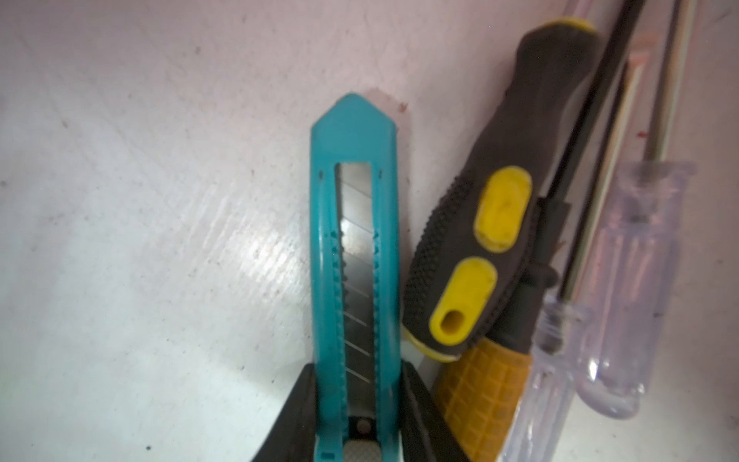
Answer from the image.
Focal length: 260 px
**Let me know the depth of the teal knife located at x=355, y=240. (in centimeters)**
8.5 cm

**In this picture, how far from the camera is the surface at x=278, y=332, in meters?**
0.096 m

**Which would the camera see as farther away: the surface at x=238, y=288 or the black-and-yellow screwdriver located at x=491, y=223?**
the surface at x=238, y=288

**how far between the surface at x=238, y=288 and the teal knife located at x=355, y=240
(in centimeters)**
4.5 cm

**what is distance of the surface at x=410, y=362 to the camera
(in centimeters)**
9.1 cm

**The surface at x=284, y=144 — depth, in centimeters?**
8.1 cm

